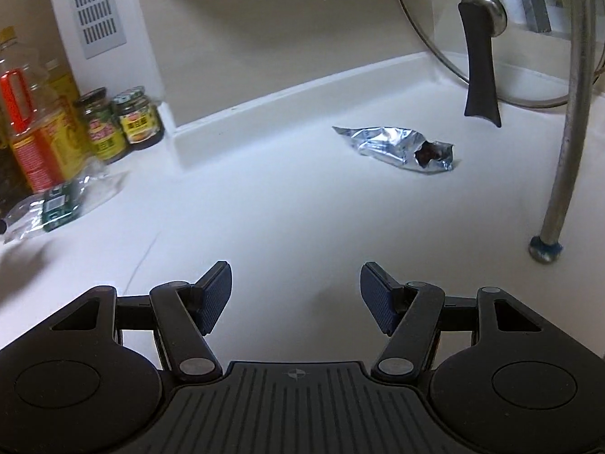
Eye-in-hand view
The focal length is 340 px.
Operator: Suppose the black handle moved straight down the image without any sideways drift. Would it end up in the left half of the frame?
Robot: No
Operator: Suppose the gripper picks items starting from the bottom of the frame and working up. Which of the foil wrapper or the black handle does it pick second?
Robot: The black handle
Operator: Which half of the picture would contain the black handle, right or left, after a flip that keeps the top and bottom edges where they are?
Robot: Left
